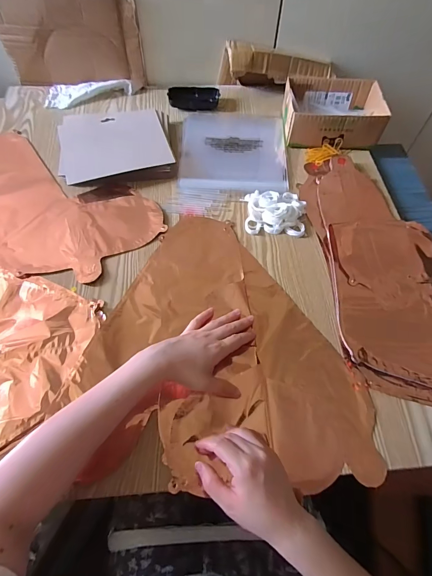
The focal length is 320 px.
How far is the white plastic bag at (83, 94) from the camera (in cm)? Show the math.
Edge pixels: (45, 99), (133, 91)
Physical size ≈ 19.3 cm
Apparent size = sqrt((133 - 45)^2 + (99 - 91)^2) = 88 px
Depth = focal length * physical size / apparent size = 320 * 19.3 / 88 = 70.2 cm
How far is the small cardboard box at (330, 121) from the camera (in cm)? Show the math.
Edge pixels: (282, 112), (391, 114)
Physical size ≈ 21.8 cm
Apparent size = sqrt((391 - 282)^2 + (114 - 112)^2) = 109 px
Depth = focal length * physical size / apparent size = 320 * 21.8 / 109 = 64.0 cm
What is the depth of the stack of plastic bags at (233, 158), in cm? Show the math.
Edge pixels: (180, 156), (286, 156)
Physical size ≈ 20.9 cm
Apparent size = 286 - 180 = 106 px
Depth = focal length * physical size / apparent size = 320 * 20.9 / 106 = 63.1 cm
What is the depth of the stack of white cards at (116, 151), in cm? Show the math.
Edge pixels: (58, 162), (168, 140)
Physical size ≈ 21.3 cm
Apparent size = sqrt((168 - 58)^2 + (162 - 140)^2) = 112 px
Depth = focal length * physical size / apparent size = 320 * 21.3 / 112 = 60.9 cm
